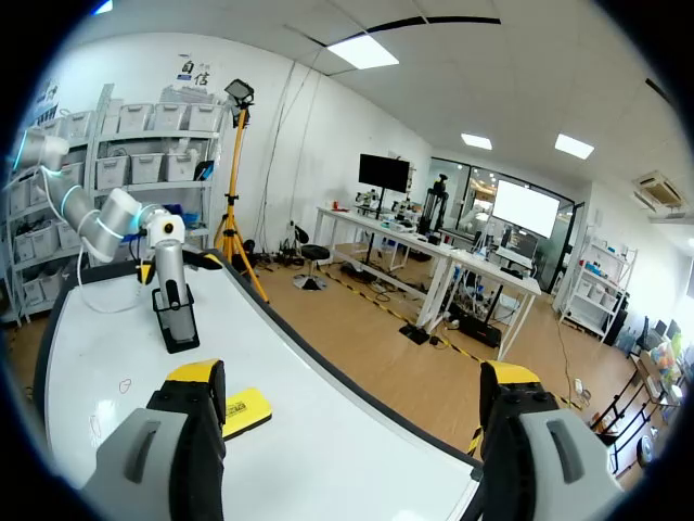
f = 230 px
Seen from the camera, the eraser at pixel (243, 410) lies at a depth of 23 cm.
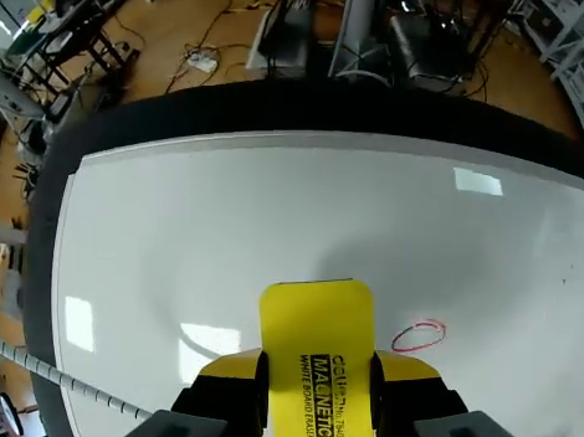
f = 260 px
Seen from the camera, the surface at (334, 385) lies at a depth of 9 cm.
